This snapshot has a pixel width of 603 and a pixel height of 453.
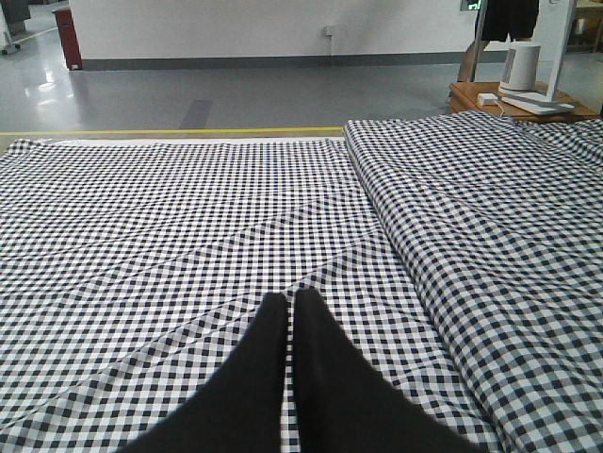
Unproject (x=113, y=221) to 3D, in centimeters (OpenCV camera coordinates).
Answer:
(-40.3, 3.4, 106.1)

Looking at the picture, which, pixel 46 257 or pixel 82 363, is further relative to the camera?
pixel 46 257

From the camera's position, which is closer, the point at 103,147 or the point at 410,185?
the point at 410,185

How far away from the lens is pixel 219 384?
0.247 ft

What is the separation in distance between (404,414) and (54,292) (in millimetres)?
898

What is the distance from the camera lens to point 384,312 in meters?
0.774

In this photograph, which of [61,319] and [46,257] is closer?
[61,319]

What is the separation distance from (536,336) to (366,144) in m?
0.753

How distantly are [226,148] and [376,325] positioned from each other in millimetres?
871

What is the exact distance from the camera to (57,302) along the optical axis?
81.2cm

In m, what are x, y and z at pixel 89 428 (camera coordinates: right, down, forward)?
(-0.256, 0.282, 0.595)

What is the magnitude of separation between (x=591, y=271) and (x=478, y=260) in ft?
0.520

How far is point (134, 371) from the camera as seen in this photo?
2.192ft

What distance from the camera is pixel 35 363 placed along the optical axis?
0.691 metres

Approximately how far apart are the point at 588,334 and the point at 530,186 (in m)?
0.456

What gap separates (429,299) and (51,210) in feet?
2.895

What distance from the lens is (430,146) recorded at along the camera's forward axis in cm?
122.1

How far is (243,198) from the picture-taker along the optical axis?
1150 millimetres

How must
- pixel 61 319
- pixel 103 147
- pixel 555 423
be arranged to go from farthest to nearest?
1. pixel 103 147
2. pixel 61 319
3. pixel 555 423

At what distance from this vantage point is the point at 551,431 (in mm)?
493

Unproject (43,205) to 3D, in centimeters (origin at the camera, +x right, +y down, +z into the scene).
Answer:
(-60.1, -0.3, 113.8)

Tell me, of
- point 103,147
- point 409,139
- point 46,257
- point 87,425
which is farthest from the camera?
point 103,147

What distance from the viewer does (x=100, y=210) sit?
1110 millimetres
